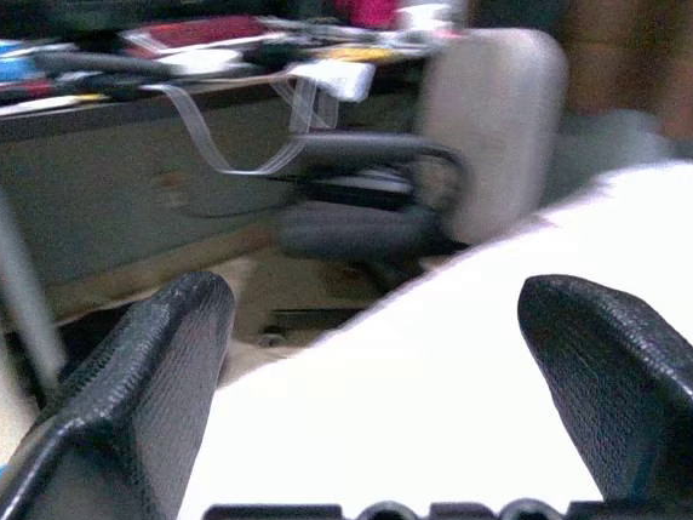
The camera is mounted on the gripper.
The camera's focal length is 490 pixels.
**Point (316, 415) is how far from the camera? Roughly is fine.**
43 centimeters

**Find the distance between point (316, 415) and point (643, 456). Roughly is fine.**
39 centimeters

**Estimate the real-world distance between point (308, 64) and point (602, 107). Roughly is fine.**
55 centimeters

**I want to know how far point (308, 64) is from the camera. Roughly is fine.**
88 centimeters

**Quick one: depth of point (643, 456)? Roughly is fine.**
7 centimeters

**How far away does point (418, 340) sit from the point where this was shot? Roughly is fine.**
52 centimeters

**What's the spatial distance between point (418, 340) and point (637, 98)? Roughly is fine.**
71 centimeters

